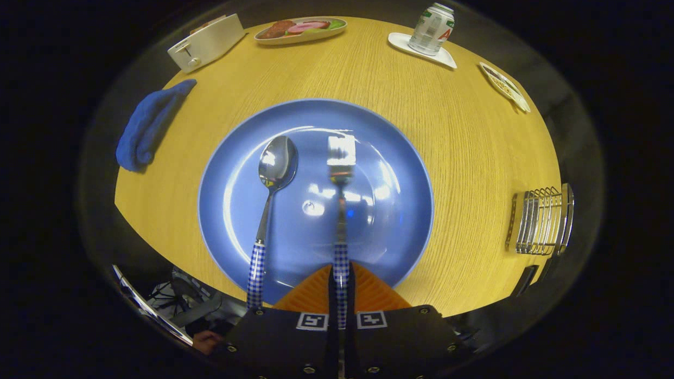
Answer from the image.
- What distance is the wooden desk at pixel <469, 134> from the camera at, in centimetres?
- 16.6 cm from the camera.
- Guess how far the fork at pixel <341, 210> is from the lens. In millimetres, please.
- Looks like 146 mm.
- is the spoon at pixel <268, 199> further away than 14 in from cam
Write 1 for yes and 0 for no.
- 0
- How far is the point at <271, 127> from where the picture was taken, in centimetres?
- About 15.1 cm from the camera.
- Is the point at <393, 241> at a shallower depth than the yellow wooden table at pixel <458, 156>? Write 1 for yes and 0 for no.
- 1
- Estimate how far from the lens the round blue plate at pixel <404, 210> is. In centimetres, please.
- 14.0 cm.
